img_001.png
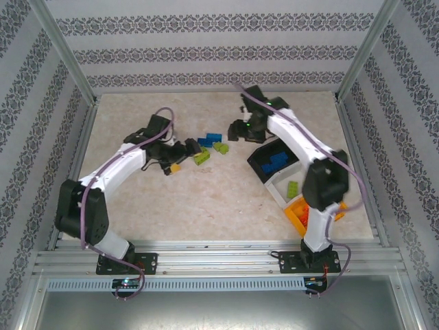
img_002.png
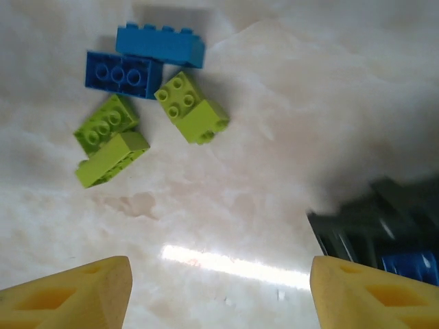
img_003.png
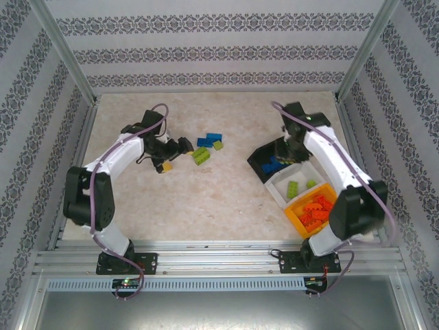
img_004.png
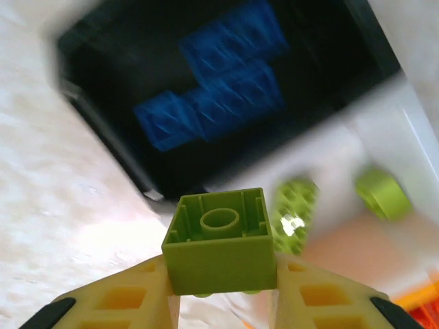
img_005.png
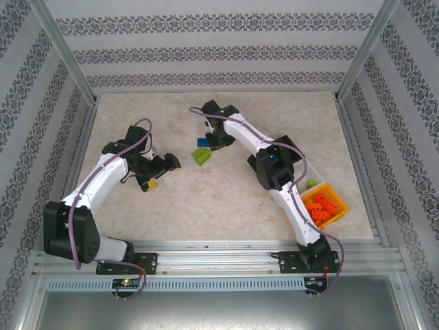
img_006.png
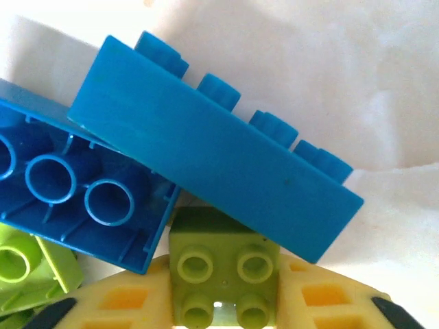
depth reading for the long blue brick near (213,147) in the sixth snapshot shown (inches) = 2.2
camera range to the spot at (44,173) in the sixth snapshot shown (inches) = 2.9
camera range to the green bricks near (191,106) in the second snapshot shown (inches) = 8.4
